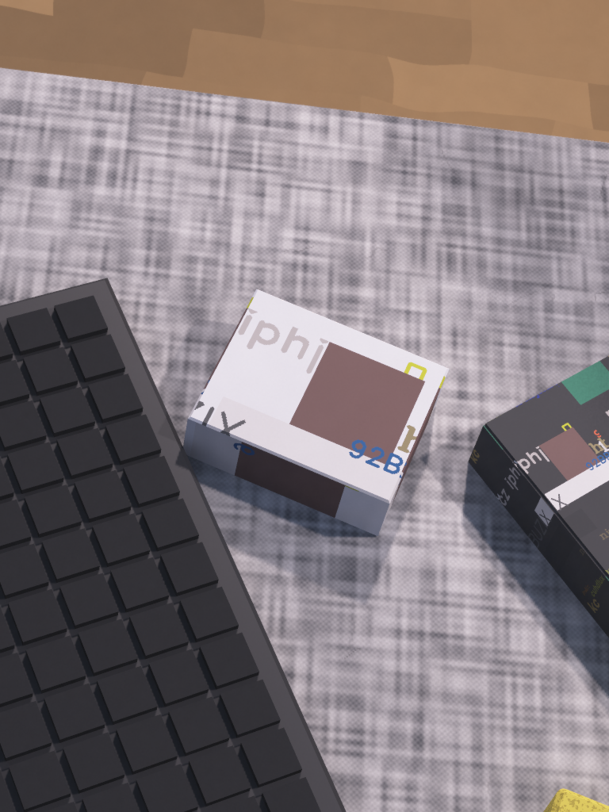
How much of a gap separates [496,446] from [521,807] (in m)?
0.135

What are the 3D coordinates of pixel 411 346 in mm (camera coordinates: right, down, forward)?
(43, -24, 763)

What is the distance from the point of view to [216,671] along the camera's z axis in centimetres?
65.8

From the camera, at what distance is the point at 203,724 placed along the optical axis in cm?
64.7

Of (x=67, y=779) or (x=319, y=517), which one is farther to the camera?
(x=319, y=517)

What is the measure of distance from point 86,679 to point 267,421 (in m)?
0.119

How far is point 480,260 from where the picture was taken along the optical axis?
2.597 feet

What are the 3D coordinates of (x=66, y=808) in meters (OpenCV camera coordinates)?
(-0.078, 0.132, 0.624)

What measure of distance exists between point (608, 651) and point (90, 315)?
0.233 metres

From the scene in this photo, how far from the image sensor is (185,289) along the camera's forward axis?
76.3 centimetres

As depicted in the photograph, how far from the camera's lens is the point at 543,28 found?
1876 mm

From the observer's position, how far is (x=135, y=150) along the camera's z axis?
797 mm

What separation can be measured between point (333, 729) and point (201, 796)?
5.9cm

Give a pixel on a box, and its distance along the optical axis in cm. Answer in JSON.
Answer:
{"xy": [314, 411], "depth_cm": 70.8}

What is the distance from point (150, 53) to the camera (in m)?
1.787

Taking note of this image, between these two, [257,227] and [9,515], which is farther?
[257,227]

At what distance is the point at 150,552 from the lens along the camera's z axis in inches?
26.85

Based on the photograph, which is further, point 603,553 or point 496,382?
point 496,382
